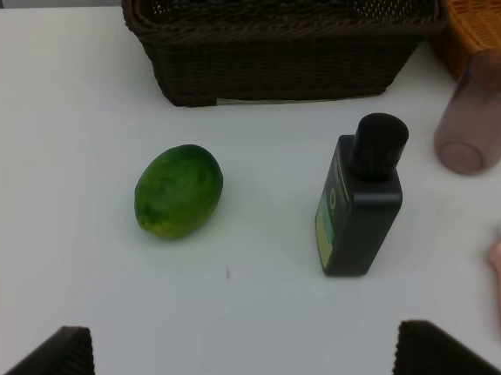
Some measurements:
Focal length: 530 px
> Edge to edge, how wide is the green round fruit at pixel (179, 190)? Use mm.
I'd put it at 62 mm.
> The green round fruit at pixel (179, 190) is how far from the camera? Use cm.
Looks like 39.2 cm.
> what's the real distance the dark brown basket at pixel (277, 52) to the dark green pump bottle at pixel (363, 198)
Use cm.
The distance is about 19.0 cm.
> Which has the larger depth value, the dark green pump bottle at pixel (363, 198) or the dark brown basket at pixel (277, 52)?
I'd go with the dark brown basket.
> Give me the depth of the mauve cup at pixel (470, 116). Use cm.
Approximately 45.4 cm.
